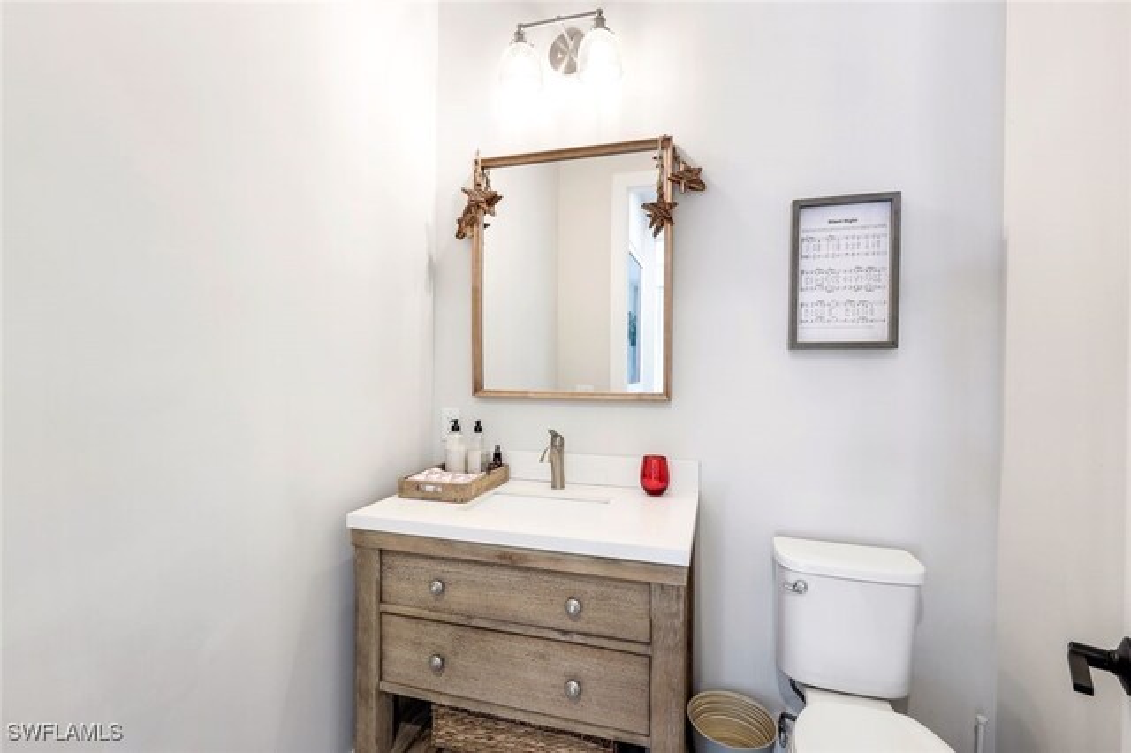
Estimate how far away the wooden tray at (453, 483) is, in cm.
147.6
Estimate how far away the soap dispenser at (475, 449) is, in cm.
171.8
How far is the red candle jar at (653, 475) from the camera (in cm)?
155.3
